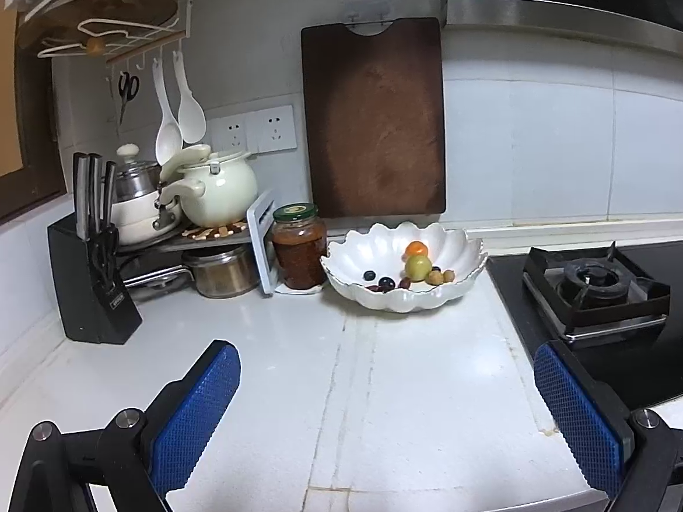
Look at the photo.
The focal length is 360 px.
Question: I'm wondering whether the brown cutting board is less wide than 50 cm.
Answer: yes

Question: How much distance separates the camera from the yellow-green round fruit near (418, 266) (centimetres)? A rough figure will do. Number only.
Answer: 62

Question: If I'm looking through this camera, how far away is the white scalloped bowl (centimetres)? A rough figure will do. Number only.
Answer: 72

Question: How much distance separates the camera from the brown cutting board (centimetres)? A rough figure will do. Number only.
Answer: 64

